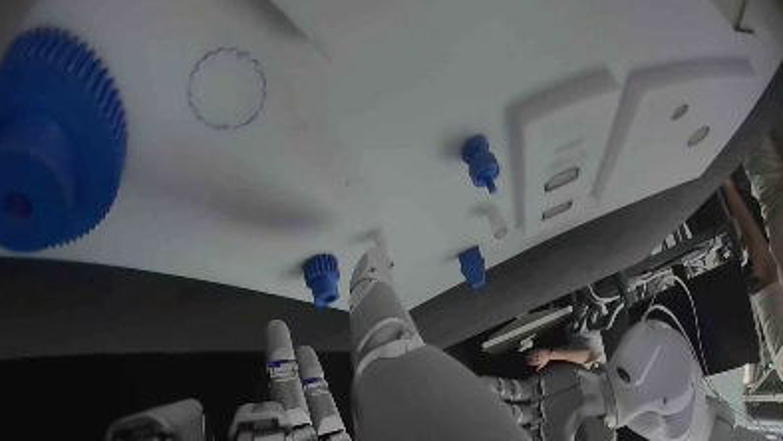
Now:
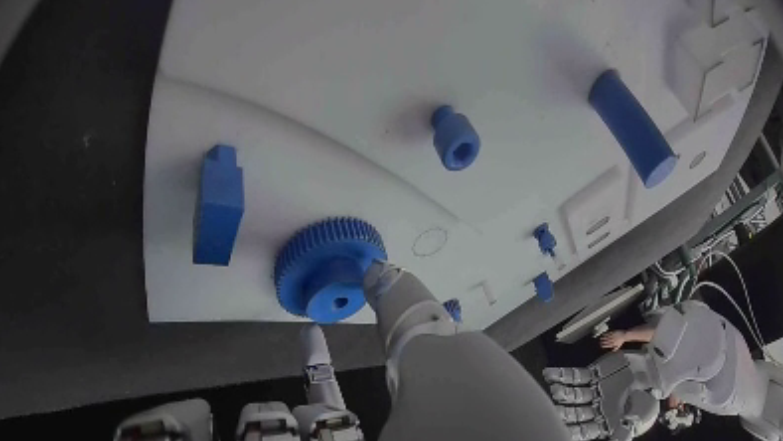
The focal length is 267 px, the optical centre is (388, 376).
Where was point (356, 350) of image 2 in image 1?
[194, 321]
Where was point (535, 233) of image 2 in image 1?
[466, 149]
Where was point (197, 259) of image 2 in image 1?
moved
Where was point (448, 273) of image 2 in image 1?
[303, 191]
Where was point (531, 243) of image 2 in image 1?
[460, 169]
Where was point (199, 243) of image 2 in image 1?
moved
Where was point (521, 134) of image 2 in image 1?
out of view
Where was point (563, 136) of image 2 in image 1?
out of view
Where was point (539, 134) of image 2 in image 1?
out of view
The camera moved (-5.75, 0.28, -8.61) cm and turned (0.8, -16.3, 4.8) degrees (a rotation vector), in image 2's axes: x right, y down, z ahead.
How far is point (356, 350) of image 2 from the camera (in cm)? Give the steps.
Match in image 1: (194, 321)
Lens distortion: too large to triangulate
Depth by eye: about 28.1 cm
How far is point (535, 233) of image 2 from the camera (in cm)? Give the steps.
Match in image 1: (466, 149)
Lens distortion: too large to triangulate
Depth by eye: about 17.9 cm
